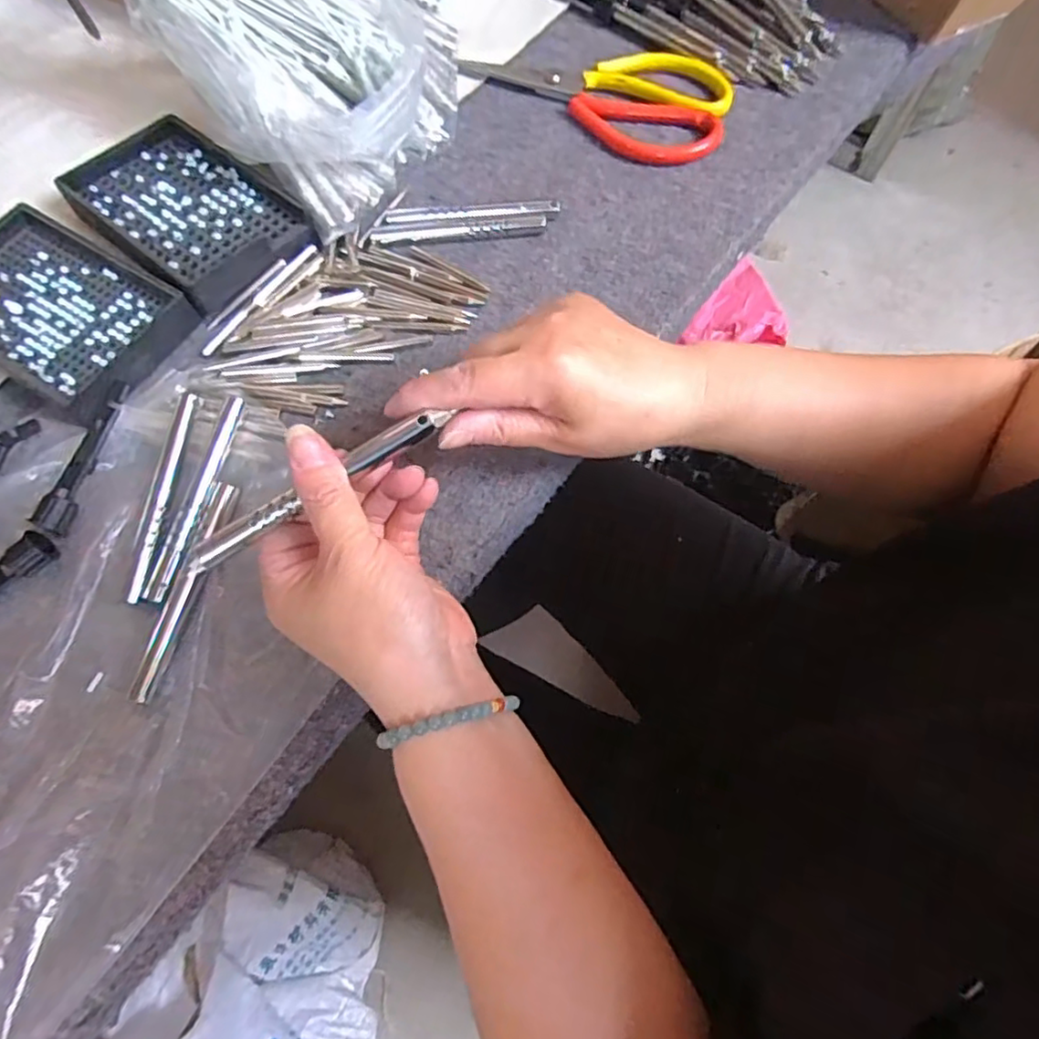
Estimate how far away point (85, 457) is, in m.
0.31
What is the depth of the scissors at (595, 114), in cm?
44.4
